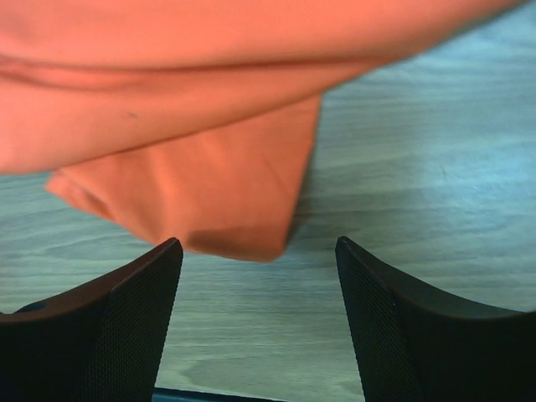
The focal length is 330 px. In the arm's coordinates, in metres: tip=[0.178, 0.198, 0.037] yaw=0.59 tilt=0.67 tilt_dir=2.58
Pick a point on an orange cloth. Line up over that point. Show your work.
Orange cloth: pixel (170, 110)
Going straight down, the gripper lands at: (265, 237)
Error right in the image ≈ -0.037 m
Error up in the image ≈ 0.060 m
Image right, in the arm's axes = (cos(yaw), sin(yaw)) = (cos(0.59), sin(0.59)) = (0.831, 0.556)
Image up, in the arm's axes = (-sin(yaw), cos(yaw)) = (-0.556, 0.831)
Move = error right · image right + error up · image up = -0.037 · (0.831, 0.556) + 0.060 · (-0.556, 0.831) = (-0.064, 0.029) m
New position = tip + move = (0.178, 0.198) + (-0.064, 0.029) = (0.114, 0.227) m
Length of the move = √((-0.064)² + 0.029²) = 0.070 m
Lined up to begin with (within 0.02 m)? 0.070 ≥ 0.02, so no
